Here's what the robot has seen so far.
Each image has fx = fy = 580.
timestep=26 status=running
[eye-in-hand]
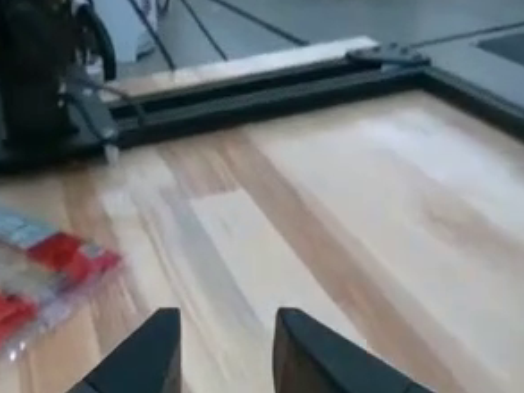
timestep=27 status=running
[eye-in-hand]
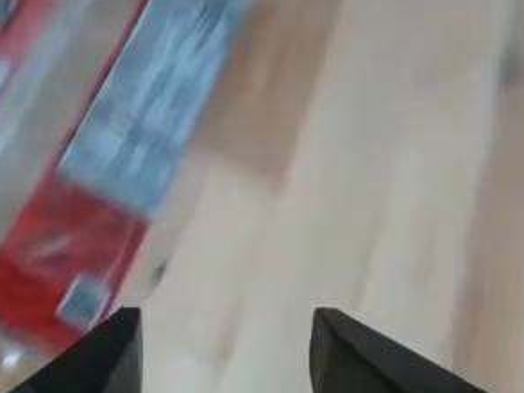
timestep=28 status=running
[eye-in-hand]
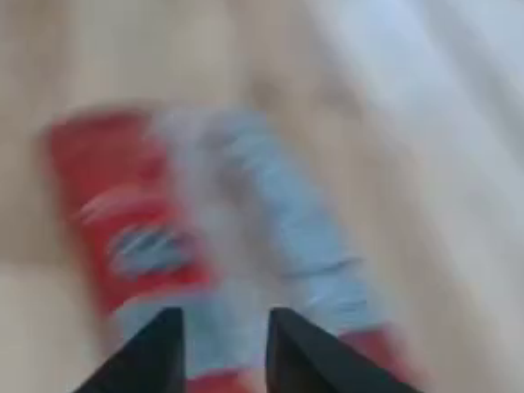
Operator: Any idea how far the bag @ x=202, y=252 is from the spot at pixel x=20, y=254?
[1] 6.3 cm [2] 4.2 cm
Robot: [1] 6.3 cm
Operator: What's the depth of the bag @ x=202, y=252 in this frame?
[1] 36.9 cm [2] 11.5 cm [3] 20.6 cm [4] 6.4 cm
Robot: [3] 20.6 cm
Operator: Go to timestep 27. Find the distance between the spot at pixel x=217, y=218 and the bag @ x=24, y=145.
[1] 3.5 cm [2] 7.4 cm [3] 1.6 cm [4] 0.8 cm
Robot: [2] 7.4 cm
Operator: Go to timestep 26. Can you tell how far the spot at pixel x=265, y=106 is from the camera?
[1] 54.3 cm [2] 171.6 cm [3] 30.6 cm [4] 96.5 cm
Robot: [1] 54.3 cm
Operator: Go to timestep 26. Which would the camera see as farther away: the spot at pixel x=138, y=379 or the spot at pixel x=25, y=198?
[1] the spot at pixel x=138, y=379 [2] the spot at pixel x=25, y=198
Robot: [2] the spot at pixel x=25, y=198
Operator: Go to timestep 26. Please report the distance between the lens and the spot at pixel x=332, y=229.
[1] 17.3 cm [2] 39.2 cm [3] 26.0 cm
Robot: [2] 39.2 cm
